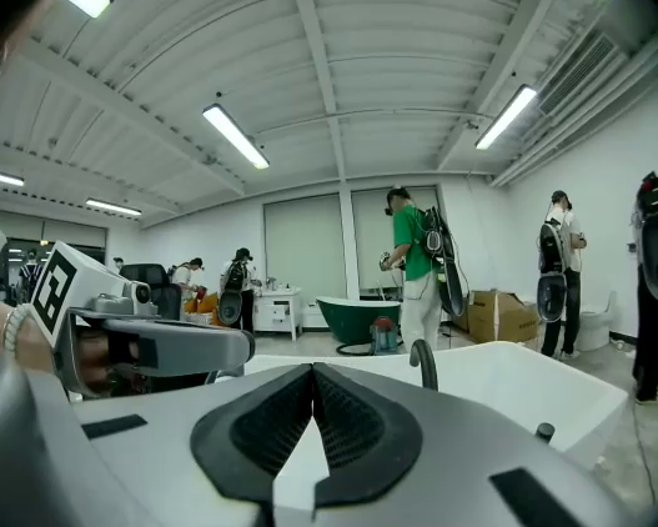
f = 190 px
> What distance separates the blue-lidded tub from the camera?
I don't see the blue-lidded tub anywhere in the frame.
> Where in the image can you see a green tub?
(355, 320)
